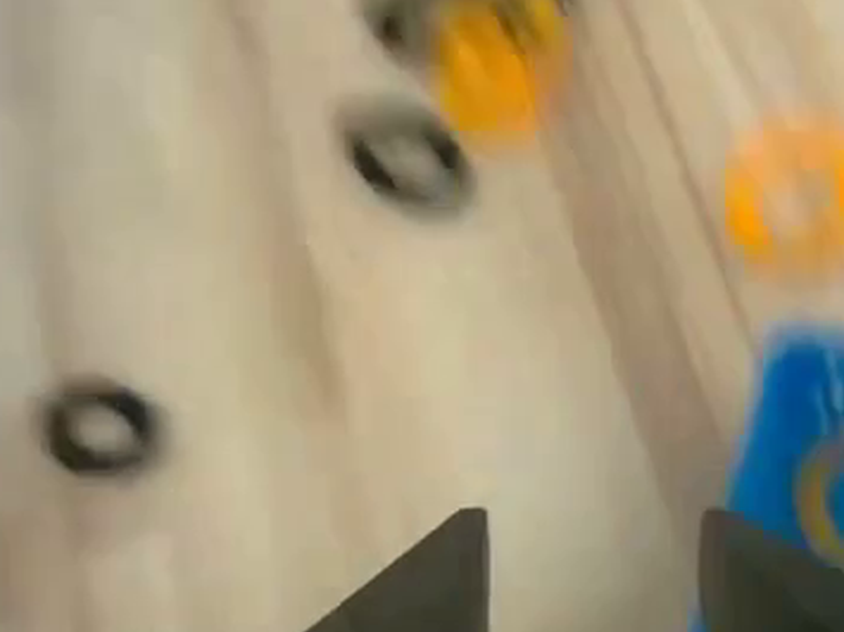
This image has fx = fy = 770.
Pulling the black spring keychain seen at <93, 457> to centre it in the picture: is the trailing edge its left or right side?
left
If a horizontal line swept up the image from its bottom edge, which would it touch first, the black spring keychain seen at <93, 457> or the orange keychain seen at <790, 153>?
the black spring keychain
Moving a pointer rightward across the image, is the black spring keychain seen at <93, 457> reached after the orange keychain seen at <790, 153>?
no
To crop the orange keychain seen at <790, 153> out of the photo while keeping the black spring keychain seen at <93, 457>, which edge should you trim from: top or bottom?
top
